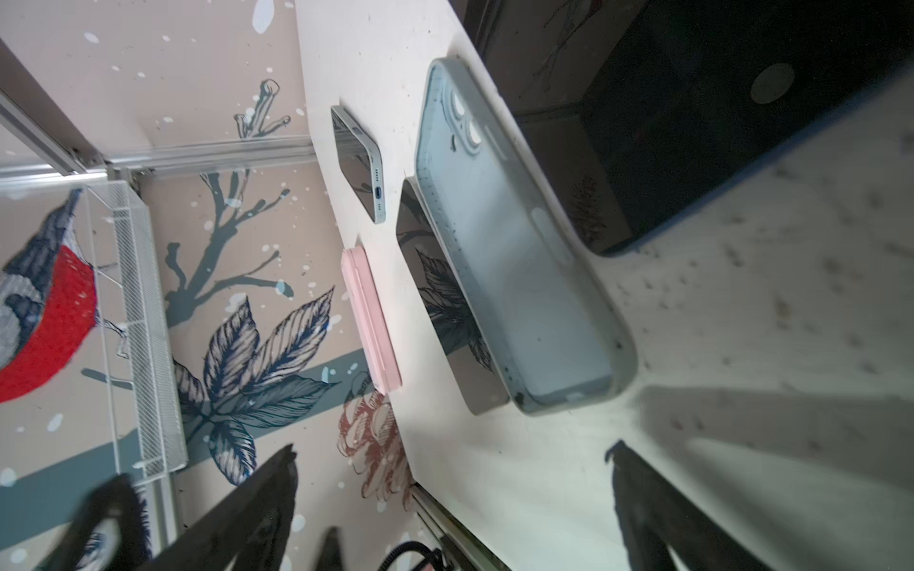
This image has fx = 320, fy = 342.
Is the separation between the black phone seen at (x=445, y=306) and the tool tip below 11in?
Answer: Yes
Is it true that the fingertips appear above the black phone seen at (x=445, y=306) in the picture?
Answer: No.
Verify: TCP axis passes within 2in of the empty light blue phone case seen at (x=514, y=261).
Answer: Yes
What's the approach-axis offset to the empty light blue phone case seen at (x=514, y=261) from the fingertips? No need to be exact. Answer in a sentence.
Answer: Along the gripper's pointing direction, the empty light blue phone case seen at (x=514, y=261) lies ahead of the fingertips by 3in.
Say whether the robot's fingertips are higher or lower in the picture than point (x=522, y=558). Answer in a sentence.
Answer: The robot's fingertips are higher in the picture.
